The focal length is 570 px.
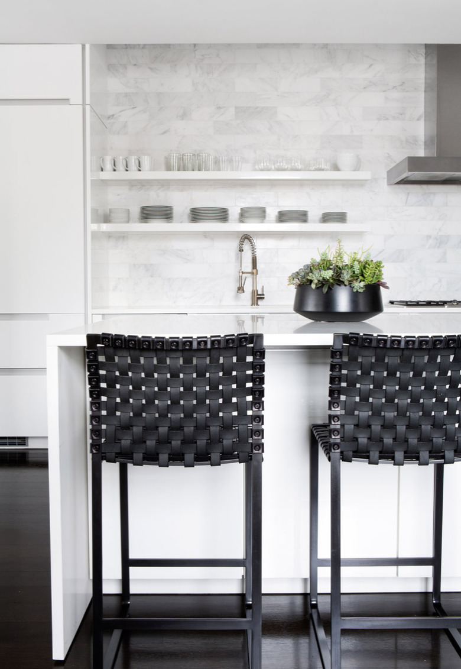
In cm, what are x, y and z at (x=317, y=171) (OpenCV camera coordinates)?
(62, -116, 404)

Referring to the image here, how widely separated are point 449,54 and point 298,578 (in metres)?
3.74

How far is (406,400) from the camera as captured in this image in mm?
1434

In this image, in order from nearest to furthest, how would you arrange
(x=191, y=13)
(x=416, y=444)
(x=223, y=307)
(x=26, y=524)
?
1. (x=416, y=444)
2. (x=26, y=524)
3. (x=191, y=13)
4. (x=223, y=307)

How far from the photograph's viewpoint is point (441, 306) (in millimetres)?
3842

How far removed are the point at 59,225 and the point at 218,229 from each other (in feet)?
3.52

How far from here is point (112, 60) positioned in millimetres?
4281

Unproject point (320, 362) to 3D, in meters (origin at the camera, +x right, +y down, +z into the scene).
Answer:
(0.30, 0.10, 1.92)

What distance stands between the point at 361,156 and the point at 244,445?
345 cm

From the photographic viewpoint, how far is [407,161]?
378 cm

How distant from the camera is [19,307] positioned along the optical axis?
3758 millimetres

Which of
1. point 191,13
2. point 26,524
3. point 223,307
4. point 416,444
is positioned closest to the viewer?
point 416,444

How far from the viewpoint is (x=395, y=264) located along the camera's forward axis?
14.4ft

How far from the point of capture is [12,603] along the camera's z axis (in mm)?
1949

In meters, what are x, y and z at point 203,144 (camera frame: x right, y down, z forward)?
(-0.20, -1.44, 4.31)

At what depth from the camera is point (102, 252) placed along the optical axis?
4137 millimetres

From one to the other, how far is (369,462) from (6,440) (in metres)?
3.07

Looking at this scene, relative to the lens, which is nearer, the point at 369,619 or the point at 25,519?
the point at 369,619

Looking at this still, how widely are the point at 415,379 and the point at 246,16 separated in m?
2.87

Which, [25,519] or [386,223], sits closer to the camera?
[25,519]

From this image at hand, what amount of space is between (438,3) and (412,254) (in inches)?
67.1

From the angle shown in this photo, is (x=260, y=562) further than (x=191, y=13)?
No

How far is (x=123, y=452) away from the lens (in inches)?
56.7
